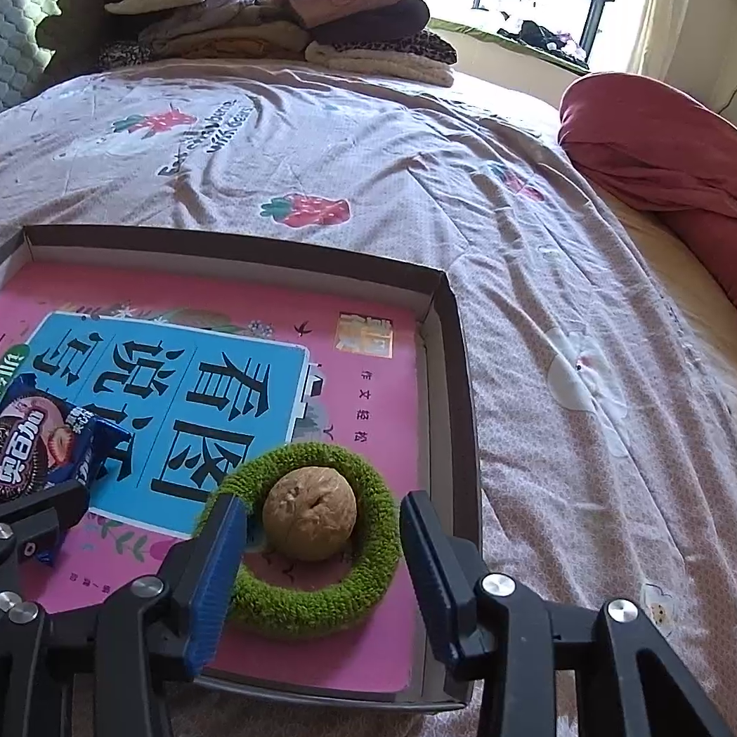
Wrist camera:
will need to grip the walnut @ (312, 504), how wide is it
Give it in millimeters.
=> Just about 33 millimeters.
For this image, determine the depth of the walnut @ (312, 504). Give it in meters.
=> It's roughly 0.143 meters from the lens.
